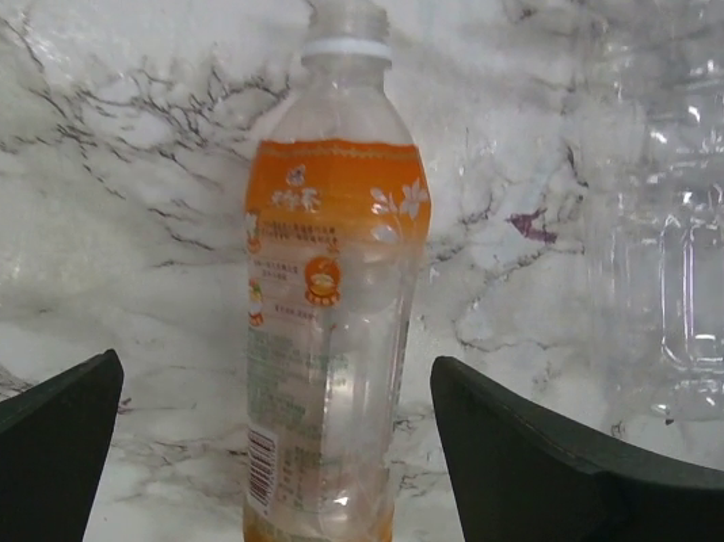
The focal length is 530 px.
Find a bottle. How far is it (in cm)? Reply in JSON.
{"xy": [338, 199], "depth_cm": 16.1}
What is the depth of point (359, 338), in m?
0.174
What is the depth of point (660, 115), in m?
0.240
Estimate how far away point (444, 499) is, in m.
0.279
